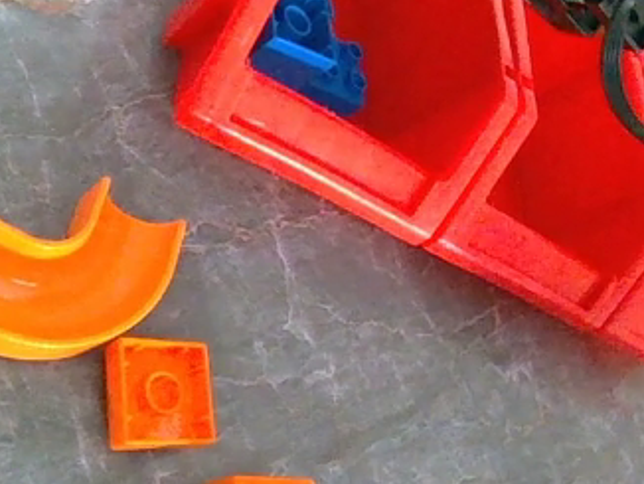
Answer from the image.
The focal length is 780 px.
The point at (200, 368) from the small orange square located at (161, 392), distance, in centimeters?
1.5
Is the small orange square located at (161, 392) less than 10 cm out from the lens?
Nope.
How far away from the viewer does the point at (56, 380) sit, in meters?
0.222
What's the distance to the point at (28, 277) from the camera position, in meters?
0.214
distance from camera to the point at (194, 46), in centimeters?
28.7
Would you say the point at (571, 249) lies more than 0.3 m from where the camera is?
Yep.
